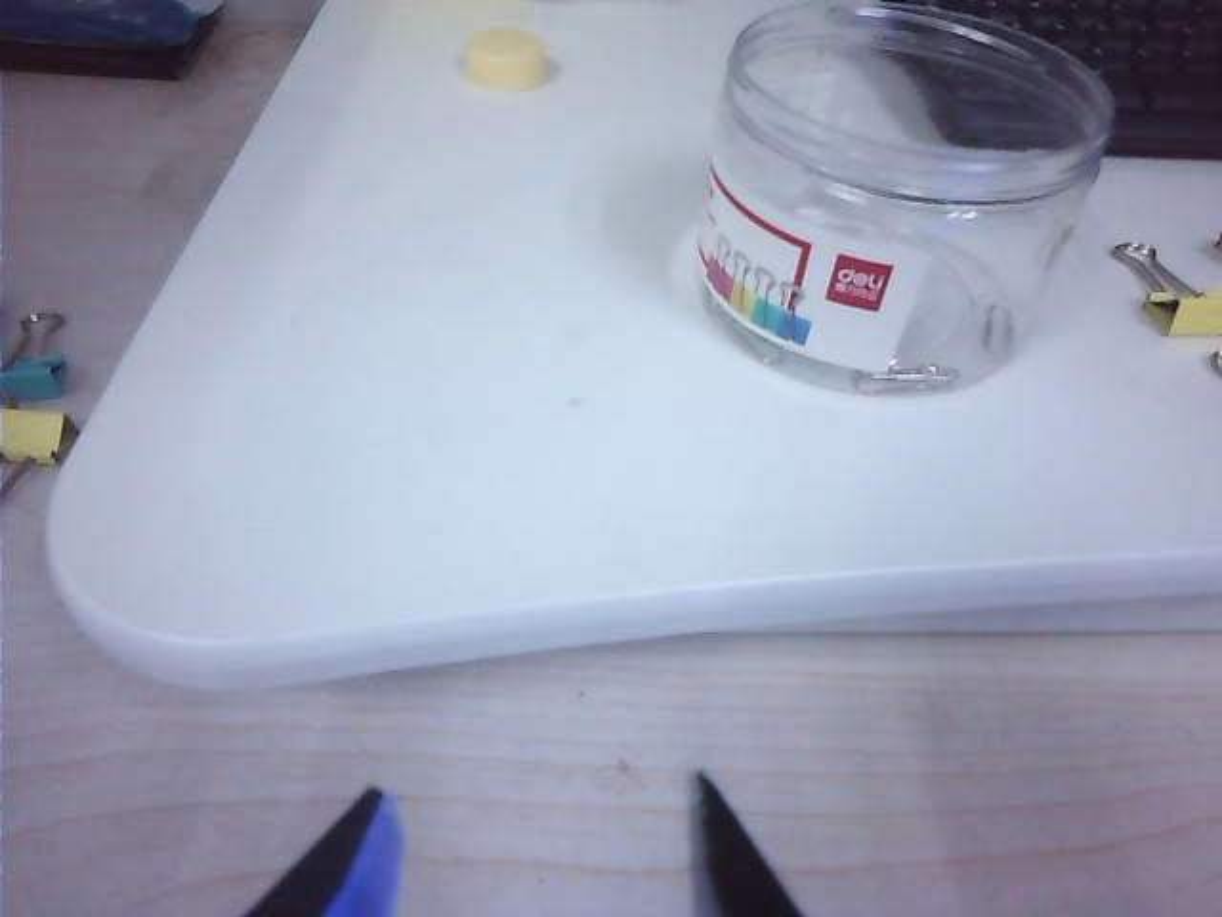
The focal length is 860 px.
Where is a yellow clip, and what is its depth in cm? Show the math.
Location: (31, 434)
Edges: (38, 411), (38, 463)
Size in pixels = 463 - 411 = 52 px
Physical size ≈ 1.7 cm
Depth = focal length × physical size / size in pixels = 860 × 1.7 / 52 = 28.1 cm
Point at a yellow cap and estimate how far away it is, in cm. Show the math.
Location: (506, 58)
Edges: (466, 60), (547, 60)
Size in pixels = 547 - 466 = 81 px
Physical size ≈ 3.2 cm
Depth = focal length × physical size / size in pixels = 860 × 3.2 / 81 = 34.0 cm
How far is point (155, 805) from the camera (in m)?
0.204
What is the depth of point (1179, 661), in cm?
24.9
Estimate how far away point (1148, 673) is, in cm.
24.6
